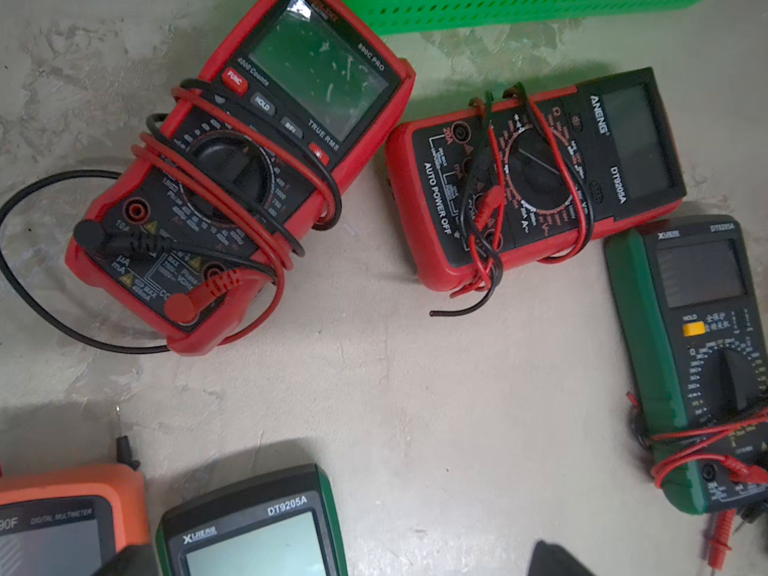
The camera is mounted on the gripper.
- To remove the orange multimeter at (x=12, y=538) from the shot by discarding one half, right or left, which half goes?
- left
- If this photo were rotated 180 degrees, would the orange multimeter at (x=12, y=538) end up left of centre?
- no
